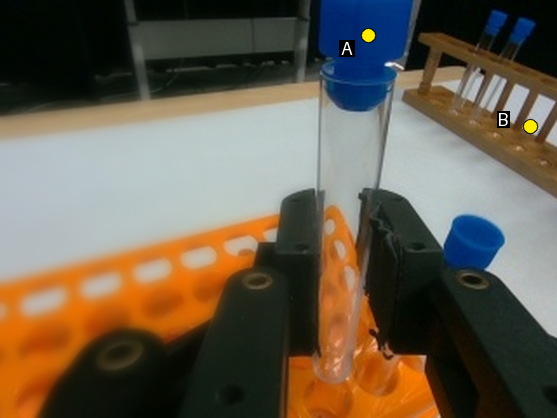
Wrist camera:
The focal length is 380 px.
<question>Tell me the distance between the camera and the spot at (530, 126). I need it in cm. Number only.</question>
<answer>45.1</answer>
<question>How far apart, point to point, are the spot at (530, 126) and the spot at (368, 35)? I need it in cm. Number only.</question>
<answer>50.6</answer>
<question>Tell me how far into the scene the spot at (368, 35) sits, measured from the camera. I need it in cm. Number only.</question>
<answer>5.4</answer>
